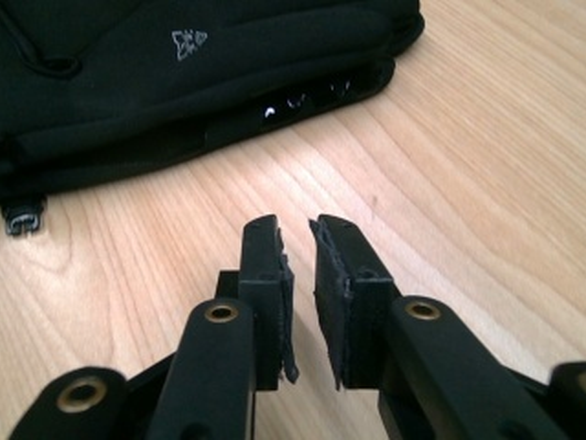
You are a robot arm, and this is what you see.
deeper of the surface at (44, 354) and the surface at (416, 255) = The surface at (416, 255).
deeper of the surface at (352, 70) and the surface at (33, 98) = The surface at (352, 70).
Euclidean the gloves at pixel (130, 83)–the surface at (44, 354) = 9.3 centimetres.
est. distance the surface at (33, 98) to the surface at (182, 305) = 8.6 centimetres.
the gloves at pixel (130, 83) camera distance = 13.5 centimetres.
